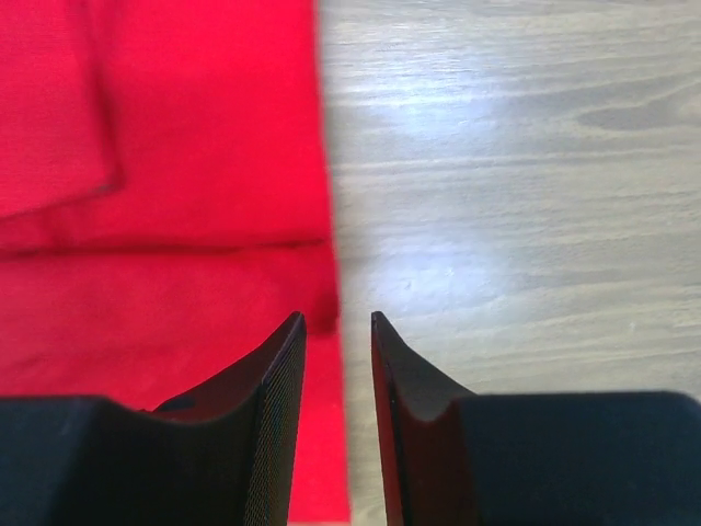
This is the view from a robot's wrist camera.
1. Sideways move to line up with the red cloth at 197,143, please.
left by 55 mm
2. How far forward of the tool tip is the red cloth at 197,143, along the tool axis?
65 mm
